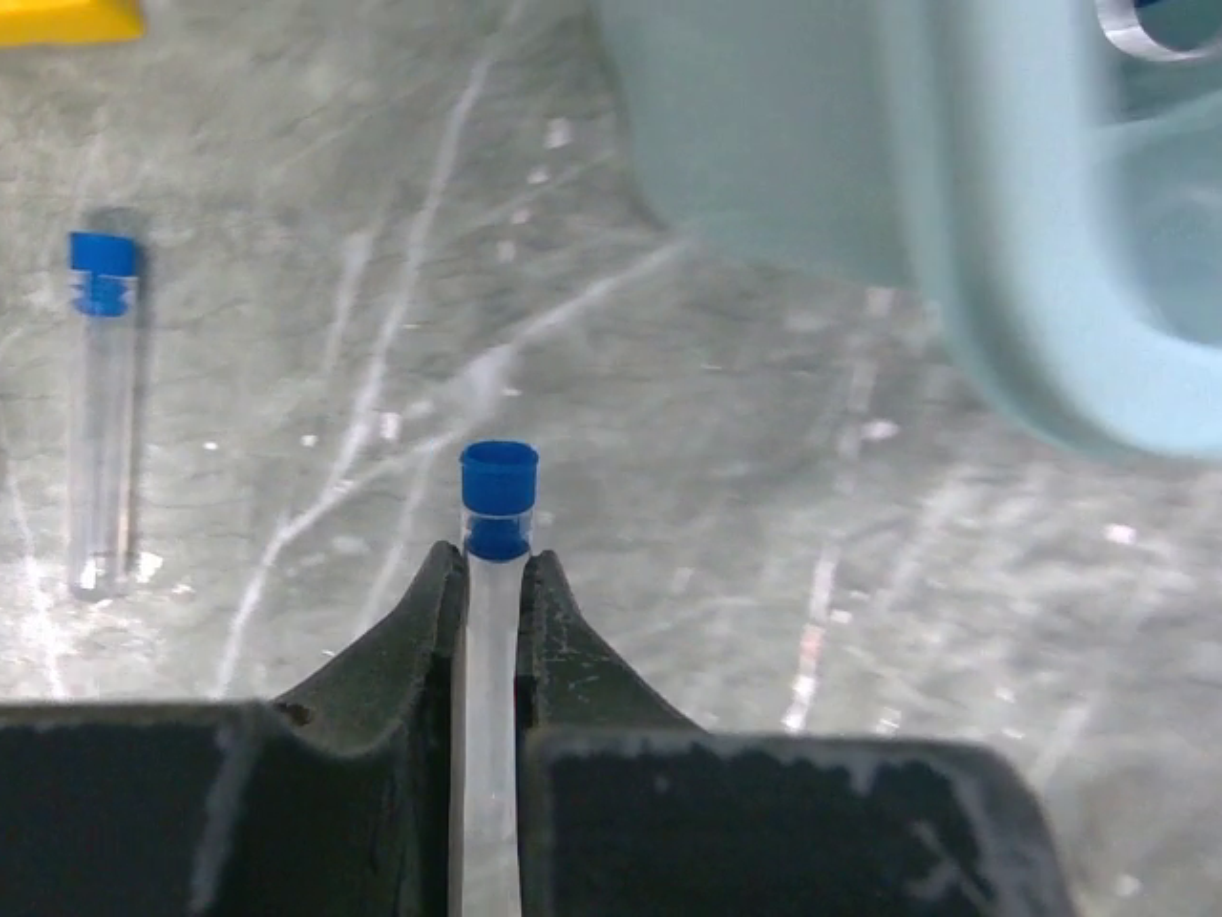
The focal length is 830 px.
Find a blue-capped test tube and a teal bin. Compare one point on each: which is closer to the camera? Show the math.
Blue-capped test tube: at (104, 256), depth ≈ 17.2 cm
Teal bin: at (1054, 161), depth ≈ 7.0 cm
Comparison: 7.0 < 17.2
Closer: teal bin
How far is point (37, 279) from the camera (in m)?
0.18
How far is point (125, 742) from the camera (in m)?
0.03
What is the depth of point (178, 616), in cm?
20.5
